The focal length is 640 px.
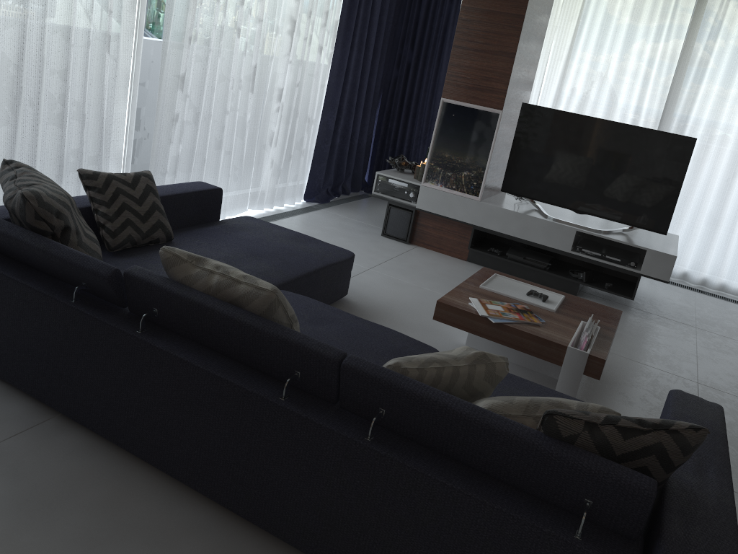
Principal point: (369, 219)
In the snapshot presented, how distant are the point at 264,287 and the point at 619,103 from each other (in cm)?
486

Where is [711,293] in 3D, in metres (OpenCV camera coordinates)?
(2.98, 0.63, 5.53)

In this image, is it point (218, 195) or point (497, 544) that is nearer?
point (497, 544)

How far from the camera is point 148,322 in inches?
82.0

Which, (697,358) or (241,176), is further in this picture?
(241,176)

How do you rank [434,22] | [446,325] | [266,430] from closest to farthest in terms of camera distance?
[266,430], [446,325], [434,22]

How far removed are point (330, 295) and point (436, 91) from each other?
352 cm

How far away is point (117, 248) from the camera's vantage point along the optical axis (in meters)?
2.91

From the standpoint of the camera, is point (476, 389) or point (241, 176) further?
point (241, 176)

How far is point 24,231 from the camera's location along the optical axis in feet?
7.30

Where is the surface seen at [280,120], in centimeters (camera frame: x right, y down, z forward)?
(-72, -81, 518)

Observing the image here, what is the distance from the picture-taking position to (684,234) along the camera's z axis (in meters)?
5.68

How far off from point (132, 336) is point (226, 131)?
278 centimetres

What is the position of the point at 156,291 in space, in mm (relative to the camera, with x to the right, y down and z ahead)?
(-669, 223, 2007)

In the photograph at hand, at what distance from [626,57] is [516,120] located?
4.36 ft

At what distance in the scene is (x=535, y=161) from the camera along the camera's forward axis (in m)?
4.86

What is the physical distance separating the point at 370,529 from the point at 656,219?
360 centimetres

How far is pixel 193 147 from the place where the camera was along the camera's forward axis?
4.33 meters

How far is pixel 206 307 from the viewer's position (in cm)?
192

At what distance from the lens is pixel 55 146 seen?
11.3ft

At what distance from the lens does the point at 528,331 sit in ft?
9.59

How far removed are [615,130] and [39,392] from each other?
13.0 ft

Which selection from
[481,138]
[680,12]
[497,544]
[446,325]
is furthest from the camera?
[680,12]
